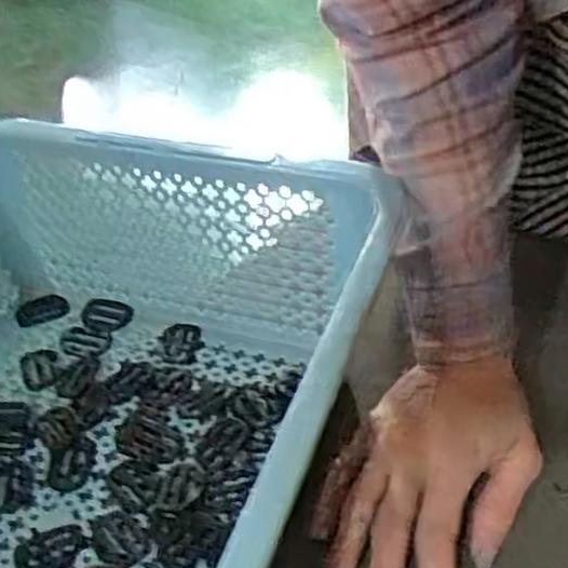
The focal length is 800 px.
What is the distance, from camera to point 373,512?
0.38 m

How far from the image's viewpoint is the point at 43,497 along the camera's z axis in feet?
1.40

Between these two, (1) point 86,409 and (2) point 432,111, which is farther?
(1) point 86,409

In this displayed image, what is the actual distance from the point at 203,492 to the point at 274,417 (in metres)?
0.06

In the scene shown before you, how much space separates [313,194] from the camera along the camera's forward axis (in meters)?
0.45

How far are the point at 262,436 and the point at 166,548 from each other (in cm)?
8.2

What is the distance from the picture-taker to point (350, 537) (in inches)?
14.91

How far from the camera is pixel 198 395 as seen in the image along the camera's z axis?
1.545 ft

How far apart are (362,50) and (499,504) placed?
0.24 m

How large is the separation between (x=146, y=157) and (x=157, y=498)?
198 millimetres

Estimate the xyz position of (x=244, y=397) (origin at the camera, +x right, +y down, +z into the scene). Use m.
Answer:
(-0.023, 0.066, 0.461)

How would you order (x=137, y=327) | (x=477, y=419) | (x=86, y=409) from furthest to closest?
1. (x=137, y=327)
2. (x=86, y=409)
3. (x=477, y=419)

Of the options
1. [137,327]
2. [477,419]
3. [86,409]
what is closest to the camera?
[477,419]

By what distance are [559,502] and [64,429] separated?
276 mm

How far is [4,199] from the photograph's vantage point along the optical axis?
0.51m

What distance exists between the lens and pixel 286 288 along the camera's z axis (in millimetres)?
483

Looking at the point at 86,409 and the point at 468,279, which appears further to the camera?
the point at 86,409

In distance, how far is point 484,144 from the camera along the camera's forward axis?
1.371 feet

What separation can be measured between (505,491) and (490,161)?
0.17 meters

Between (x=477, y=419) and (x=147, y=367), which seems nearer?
(x=477, y=419)

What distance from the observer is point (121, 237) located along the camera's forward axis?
0.50m

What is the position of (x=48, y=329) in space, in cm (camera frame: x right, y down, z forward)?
(-15.7, 3.1, 53.0)

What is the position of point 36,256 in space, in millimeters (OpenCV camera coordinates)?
(-165, -18, 532)
